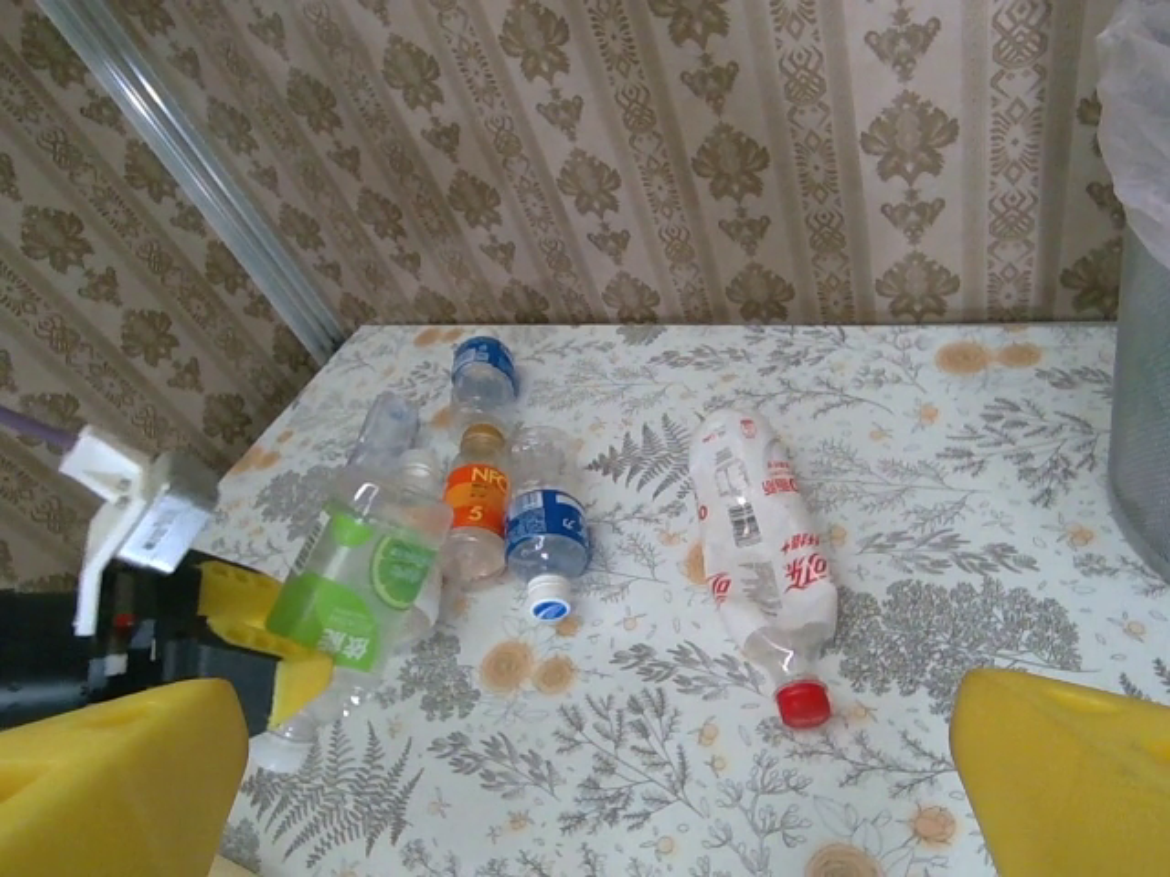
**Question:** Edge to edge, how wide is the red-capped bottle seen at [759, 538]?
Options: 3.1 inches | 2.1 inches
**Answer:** 3.1 inches

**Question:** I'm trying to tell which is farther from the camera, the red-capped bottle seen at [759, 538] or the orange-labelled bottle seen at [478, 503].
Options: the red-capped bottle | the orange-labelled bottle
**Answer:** the orange-labelled bottle

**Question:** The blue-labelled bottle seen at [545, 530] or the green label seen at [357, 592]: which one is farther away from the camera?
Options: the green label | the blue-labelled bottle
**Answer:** the blue-labelled bottle

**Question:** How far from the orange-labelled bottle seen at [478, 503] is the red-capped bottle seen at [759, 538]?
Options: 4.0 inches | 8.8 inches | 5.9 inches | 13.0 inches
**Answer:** 8.8 inches

